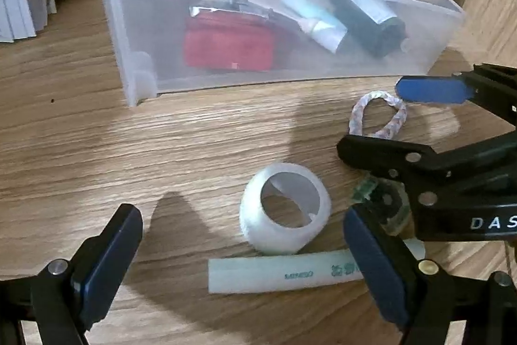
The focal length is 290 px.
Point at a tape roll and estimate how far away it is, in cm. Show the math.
Position in the image: (291, 181)
Endpoints: (249, 242), (315, 175)
Size in pixels = √((315 − 249)² + (242 − 175)²) = 94 px
True size ≈ 4.1 cm
Distance = focal length × true size / size in pixels = 290 × 4.1 / 94 = 12.6 cm
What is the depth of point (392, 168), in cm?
12.2
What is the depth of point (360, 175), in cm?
15.8
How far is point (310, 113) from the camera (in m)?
0.183
